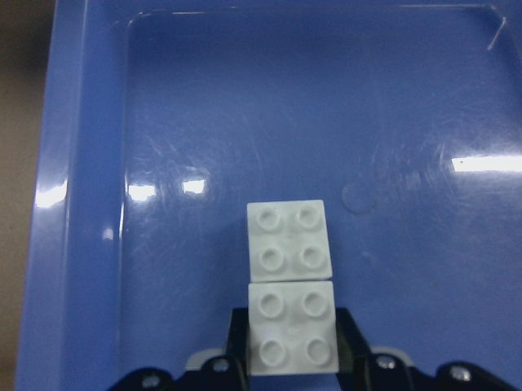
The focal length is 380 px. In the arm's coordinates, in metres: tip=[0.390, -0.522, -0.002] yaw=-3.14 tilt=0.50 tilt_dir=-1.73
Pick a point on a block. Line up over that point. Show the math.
Block: pixel (289, 248)
Going straight down, the gripper lands at: (290, 331)
Offset right in the image ≈ -0.002 m
Offset up in the image ≈ 0.031 m
Image right, in the arm's axes = (cos(yaw), sin(yaw)) = (cos(-3.14), sin(-3.14)) = (-1.000, -0.002)
Image up, in the arm's axes = (-sin(yaw), cos(yaw)) = (0.002, -1.000)
Move = offset right × image right + offset up × image up = -0.002 × (-1.000, -0.002) + 0.031 × (0.002, -1.000) = (0.002, -0.031) m
Goal = tip + move = (0.390, -0.522) + (0.002, -0.031) = (0.392, -0.553) m
Length of the move = √(0.002² + (-0.031)²) = 0.031 m
Already lined up (within 0.02 m)? 0.031 ≥ 0.02, so no
